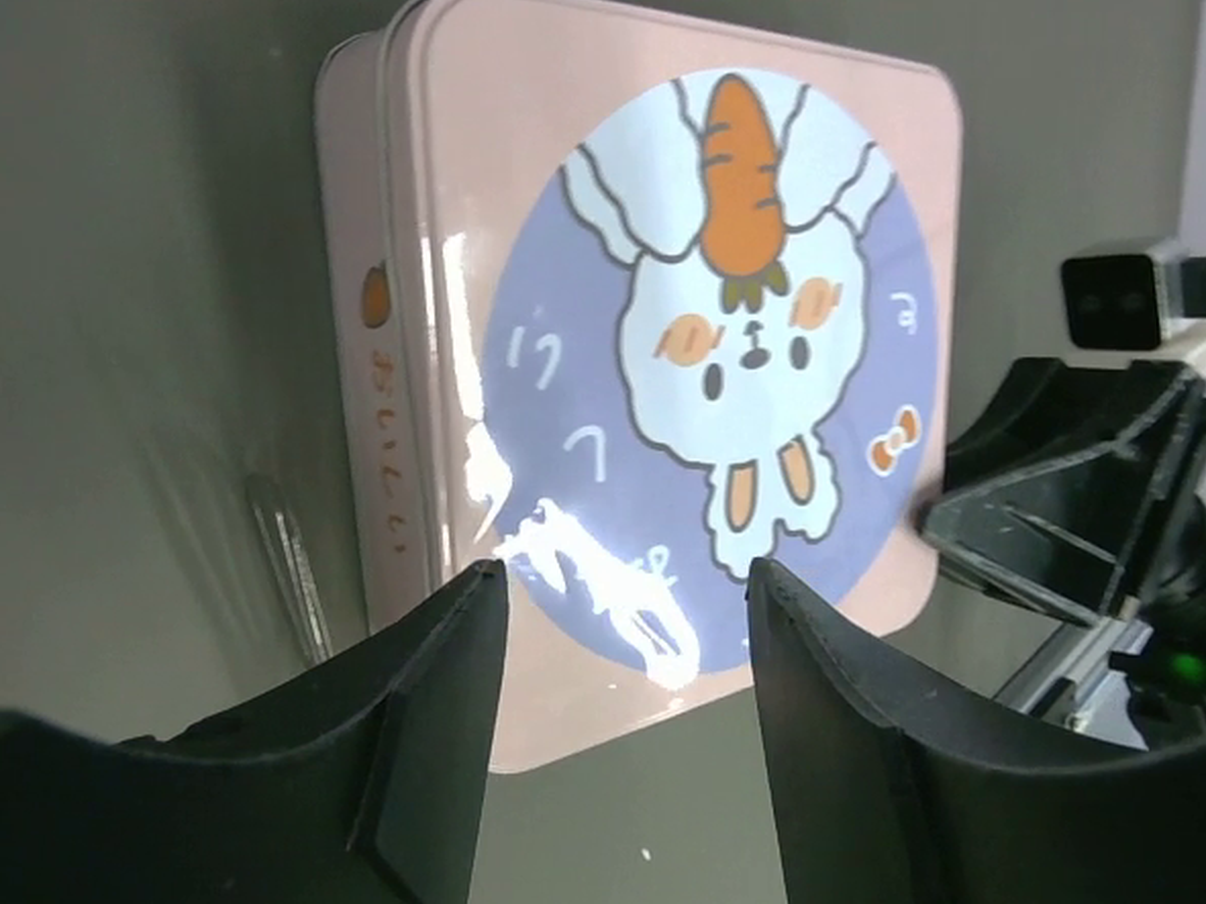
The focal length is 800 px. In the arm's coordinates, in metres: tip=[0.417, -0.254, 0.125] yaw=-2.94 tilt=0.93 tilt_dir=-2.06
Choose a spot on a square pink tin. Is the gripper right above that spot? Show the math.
Square pink tin: at (643, 245)
Spot straight below the gripper: (501, 530)
Offset right in the picture ≈ 0.039 m
Offset up in the picture ≈ 0.064 m
Picture right, in the arm's axes = (cos(yaw), sin(yaw)) = (cos(-2.94), sin(-2.94)) = (-0.980, -0.200)
Picture up, in the arm's axes = (-sin(yaw), cos(yaw)) = (0.200, -0.980)
Move = offset right · picture right + offset up · picture up = 0.039 · (-0.980, -0.200) + 0.064 · (0.200, -0.980) = (-0.025, -0.071) m
Target = tip + move = (0.417, -0.254) + (-0.025, -0.071) = (0.392, -0.325) m
Distance to move = √((-0.025)² + (-0.071)²) = 0.075 m
Lined up (within 0.02 m)? 0.075 ≥ 0.02, so no
